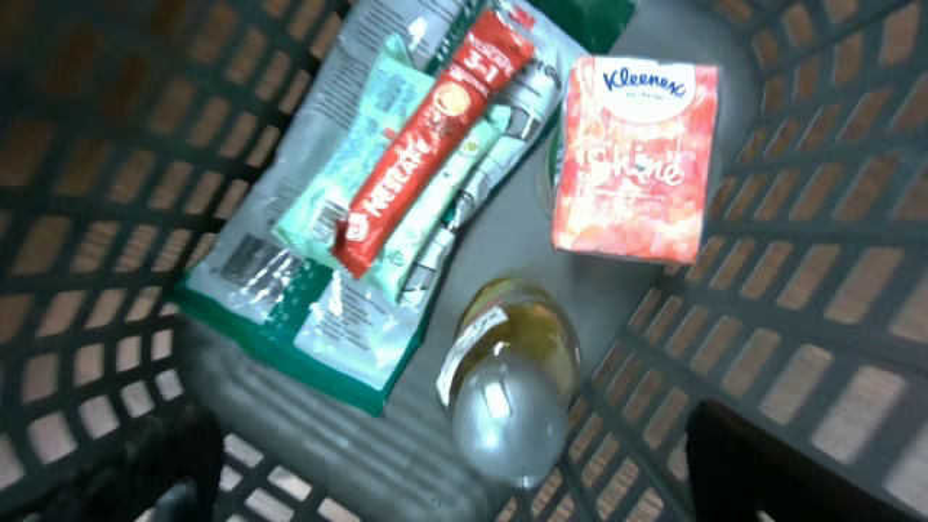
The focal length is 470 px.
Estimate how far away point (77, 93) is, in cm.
16.2
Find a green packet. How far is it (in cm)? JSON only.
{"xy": [305, 229], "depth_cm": 26.0}
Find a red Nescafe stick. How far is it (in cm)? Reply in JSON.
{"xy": [495, 51], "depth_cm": 24.8}
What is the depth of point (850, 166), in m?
0.175
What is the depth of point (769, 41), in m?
0.241
